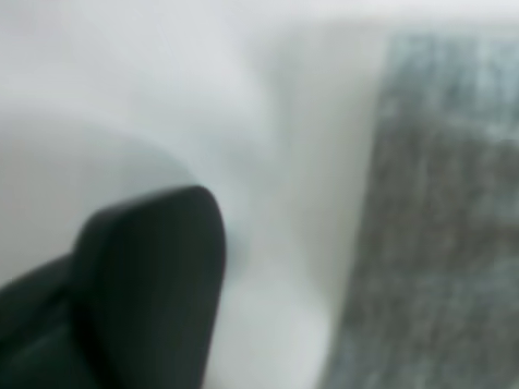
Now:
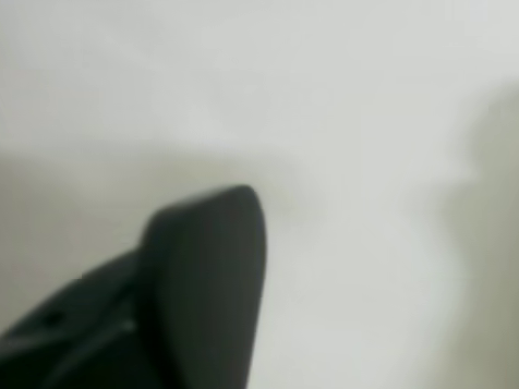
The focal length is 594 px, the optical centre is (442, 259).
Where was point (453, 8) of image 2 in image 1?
out of view
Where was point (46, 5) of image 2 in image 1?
out of view
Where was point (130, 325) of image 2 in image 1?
on the gripper
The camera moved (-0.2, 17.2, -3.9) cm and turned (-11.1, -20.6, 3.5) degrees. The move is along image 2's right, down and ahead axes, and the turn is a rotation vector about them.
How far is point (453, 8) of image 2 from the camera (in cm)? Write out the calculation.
Same point in image 1: out of view, so can't triangulate
Depth by eye ~ 18.7 cm
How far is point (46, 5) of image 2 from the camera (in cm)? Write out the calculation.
Same point in image 1: out of view, so can't triangulate
Depth by eye ~ 21.4 cm
